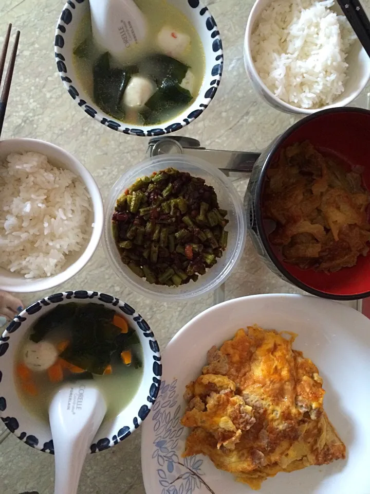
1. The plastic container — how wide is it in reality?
11.4 centimeters
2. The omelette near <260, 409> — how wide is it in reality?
12.0 centimeters
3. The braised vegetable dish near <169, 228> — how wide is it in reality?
8.9 centimeters
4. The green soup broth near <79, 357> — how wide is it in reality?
9.6 centimeters
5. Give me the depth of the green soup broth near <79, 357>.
49.2 centimeters
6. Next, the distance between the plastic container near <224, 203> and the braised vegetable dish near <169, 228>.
5.4 centimeters
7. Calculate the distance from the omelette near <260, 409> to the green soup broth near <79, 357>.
14.2 centimeters
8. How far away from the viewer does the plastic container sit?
53.0 centimeters
